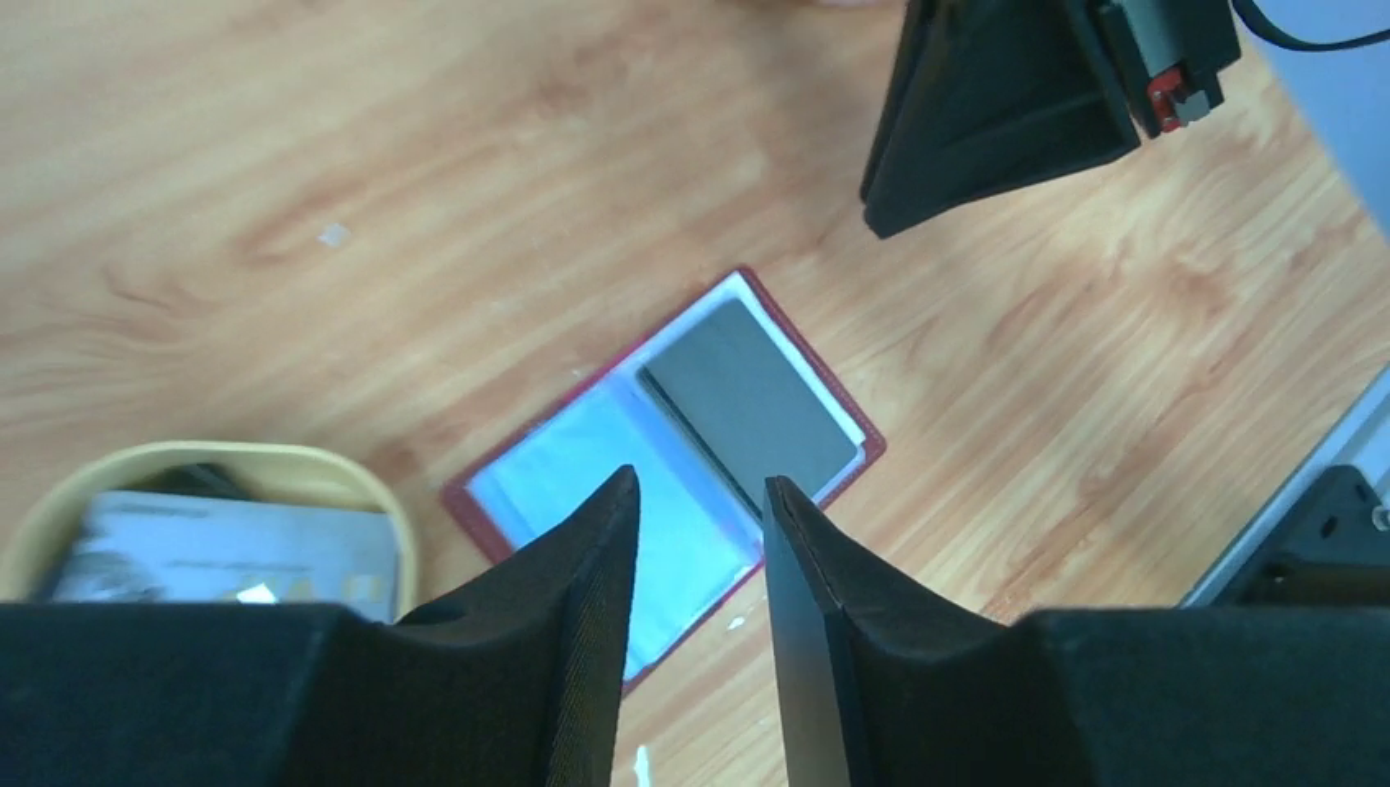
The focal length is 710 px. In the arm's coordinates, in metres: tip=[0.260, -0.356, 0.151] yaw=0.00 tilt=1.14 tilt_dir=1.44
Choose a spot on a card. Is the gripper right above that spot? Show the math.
Card: at (751, 402)
Spot straight below the gripper: (614, 528)
Gap right in the picture ≈ 0.052 m
Gap up in the picture ≈ 0.053 m
Picture right, in the arm's axes = (cos(yaw), sin(yaw)) = (cos(0.00), sin(0.00)) = (1.000, 0.000)
Picture up, in the arm's axes = (-sin(yaw), cos(yaw)) = (0.000, 1.000)
Move = gap right × picture right + gap up × picture up = 0.052 × (1.000, 0.000) + 0.053 × (0.000, 1.000) = (0.052, 0.053) m
Goal = tip + move = (0.260, -0.356) + (0.052, 0.053) = (0.312, -0.303) m
Length of the move = √(0.052² + 0.053²) = 0.074 m
Lined up (within 0.02 m)? 0.074 ≥ 0.02, so no
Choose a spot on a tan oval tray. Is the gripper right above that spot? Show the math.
Tan oval tray: at (312, 471)
Spot straight below the gripper: (614, 528)
Gap right in the picture ≈ -0.105 m
Gap up in the picture ≈ 0.013 m
Picture right, in the arm's axes = (cos(yaw), sin(yaw)) = (cos(0.00), sin(0.00)) = (1.000, 0.000)
Picture up, in the arm's axes = (-sin(yaw), cos(yaw)) = (0.000, 1.000)
Move = gap right × picture right + gap up × picture up = -0.105 × (1.000, 0.000) + 0.013 × (0.000, 1.000) = (-0.105, 0.013) m
Goal = tip + move = (0.260, -0.356) + (-0.105, 0.013) = (0.155, -0.343) m
Length of the move = √((-0.105)² + 0.013²) = 0.106 m
Lined up (within 0.02 m)? 0.106 ≥ 0.02, so no
